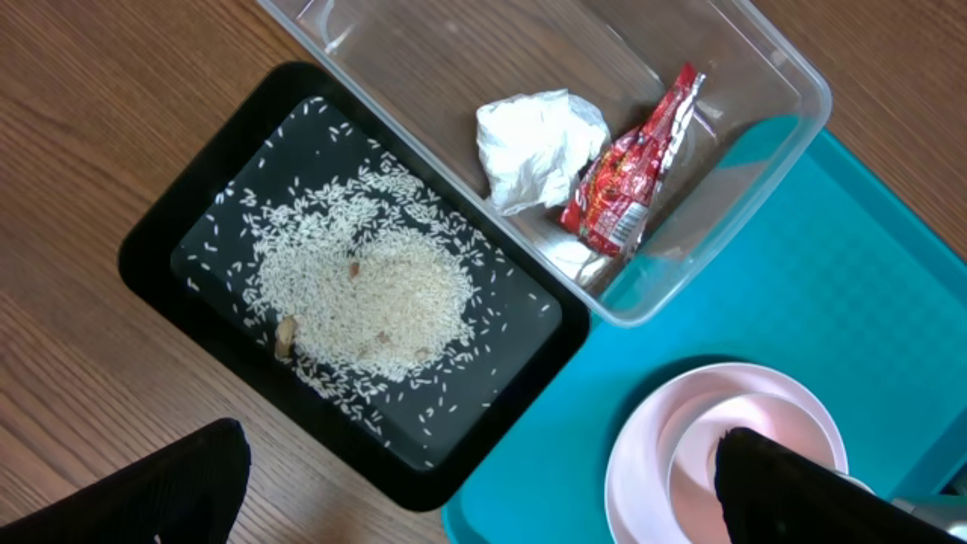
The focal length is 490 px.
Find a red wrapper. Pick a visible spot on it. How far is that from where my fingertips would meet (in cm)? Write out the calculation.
Where the fingertips would meet: pixel (481, 447), depth ≈ 9.5 cm
Red wrapper: pixel (606, 212), depth ≈ 32.8 cm
Ahead = object depth − fingertip depth = 32.8 − 9.5 = 23.3 cm
Right of the fingertips ≈ 8.1 cm
Down from the fingertips ≈ -7.4 cm
Total distance = √(ahead² + right² + down²) = √(23.3² + 8.1² + (-7.4)²) = 25.8 cm
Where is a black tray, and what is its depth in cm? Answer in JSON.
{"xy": [417, 469], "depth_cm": 36.5}
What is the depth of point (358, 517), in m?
0.367
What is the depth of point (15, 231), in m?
0.345
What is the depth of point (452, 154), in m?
0.357
